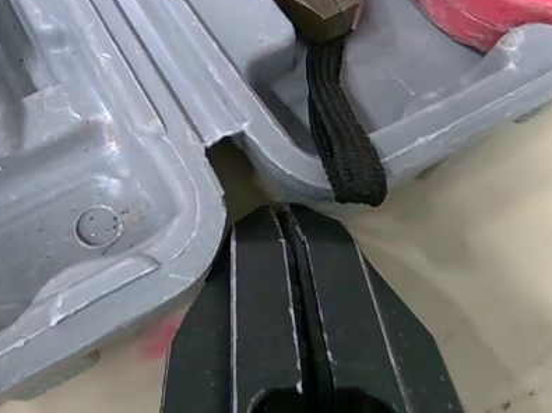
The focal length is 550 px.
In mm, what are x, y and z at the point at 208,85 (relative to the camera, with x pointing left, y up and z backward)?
(11, 20, -90)

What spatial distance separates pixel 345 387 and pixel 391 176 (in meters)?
0.038

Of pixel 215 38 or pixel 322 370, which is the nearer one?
pixel 322 370

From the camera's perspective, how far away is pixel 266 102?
0.336 ft

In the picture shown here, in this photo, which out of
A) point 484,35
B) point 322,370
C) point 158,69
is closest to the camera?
point 322,370

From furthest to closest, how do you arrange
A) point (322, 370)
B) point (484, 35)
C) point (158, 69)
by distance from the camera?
1. point (484, 35)
2. point (158, 69)
3. point (322, 370)

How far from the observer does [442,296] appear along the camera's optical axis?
0.348ft

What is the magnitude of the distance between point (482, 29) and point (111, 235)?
0.274ft

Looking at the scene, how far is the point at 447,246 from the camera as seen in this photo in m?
0.110

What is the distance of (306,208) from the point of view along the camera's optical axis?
0.096 metres

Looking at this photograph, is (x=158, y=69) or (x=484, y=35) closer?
(x=158, y=69)

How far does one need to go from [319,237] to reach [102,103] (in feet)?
0.149

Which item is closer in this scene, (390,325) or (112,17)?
(390,325)

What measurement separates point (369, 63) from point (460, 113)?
1.04 inches

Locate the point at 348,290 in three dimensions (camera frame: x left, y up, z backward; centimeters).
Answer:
(-0.9, -1.1, -7.5)

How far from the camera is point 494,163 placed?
0.115 meters

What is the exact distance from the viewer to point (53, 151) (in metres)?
0.093

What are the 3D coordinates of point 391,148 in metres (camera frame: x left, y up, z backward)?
(-0.018, 0.009, -0.090)

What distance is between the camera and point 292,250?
0.292 ft

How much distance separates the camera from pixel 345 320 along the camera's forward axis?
0.069m

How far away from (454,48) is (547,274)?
50 mm

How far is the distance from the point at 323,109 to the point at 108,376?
0.058 metres

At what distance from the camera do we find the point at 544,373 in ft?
0.341
